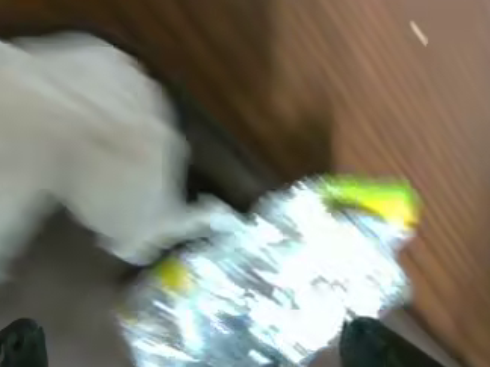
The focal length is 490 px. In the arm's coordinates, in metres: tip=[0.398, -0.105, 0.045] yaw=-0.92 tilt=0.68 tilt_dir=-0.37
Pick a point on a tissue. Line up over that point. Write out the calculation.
Tissue: pixel (29, 147)
Going straight down, the gripper lands at: (76, 269)
Offset right in the image: about -0.021 m
Offset up in the image: about 0.037 m
Image right, in the arm's axes = (cos(yaw), sin(yaw)) = (cos(-0.92), sin(-0.92)) = (0.606, -0.796)
Image up, in the arm's axes = (-sin(yaw), cos(yaw)) = (0.796, 0.606)
Move = offset right * image right + offset up * image up = -0.021 * (0.606, -0.796) + 0.037 * (0.796, 0.606) = (0.017, 0.039) m
Goal = tip + move = (0.398, -0.105) + (0.017, 0.039) = (0.415, -0.066) m
Distance to move = sqrt(0.017^2 + 0.039^2) = 0.043 m
Already lined up (within 0.02 m)? 0.043 >= 0.02, so no
